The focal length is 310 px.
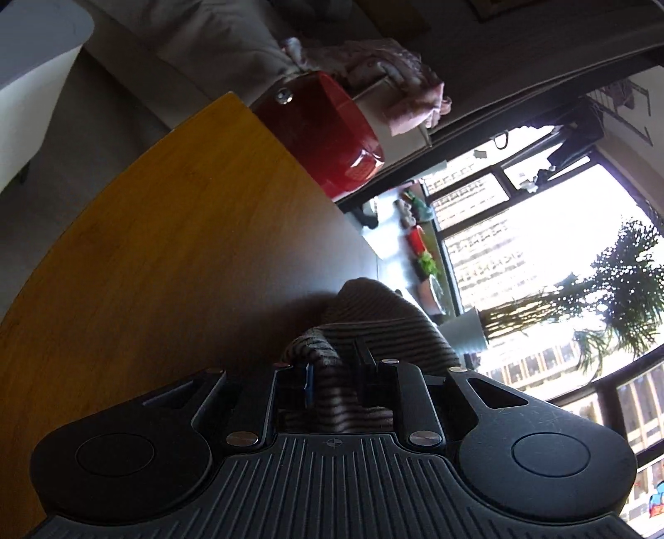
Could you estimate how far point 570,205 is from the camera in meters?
2.188

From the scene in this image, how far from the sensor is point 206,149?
0.651 ft

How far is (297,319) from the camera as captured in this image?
214mm

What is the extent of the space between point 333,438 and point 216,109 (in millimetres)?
259

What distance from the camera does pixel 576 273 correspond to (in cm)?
172.9

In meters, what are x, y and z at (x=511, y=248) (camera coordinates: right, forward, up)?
(1.617, 2.471, 0.231)

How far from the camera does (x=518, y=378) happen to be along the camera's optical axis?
179.9cm

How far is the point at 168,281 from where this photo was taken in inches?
5.48

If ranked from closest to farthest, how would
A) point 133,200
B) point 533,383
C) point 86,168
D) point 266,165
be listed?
point 133,200 → point 266,165 → point 86,168 → point 533,383

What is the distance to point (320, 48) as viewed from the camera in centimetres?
74.6

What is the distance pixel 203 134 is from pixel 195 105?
666mm

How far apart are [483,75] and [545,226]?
78.31 inches

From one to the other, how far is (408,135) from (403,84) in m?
0.145

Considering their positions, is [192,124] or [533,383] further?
[533,383]

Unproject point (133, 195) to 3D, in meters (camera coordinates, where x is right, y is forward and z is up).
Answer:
(-0.106, 0.135, 0.042)

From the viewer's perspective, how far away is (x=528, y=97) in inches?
31.83

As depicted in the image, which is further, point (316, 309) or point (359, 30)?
point (359, 30)

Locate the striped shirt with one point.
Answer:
(373, 332)
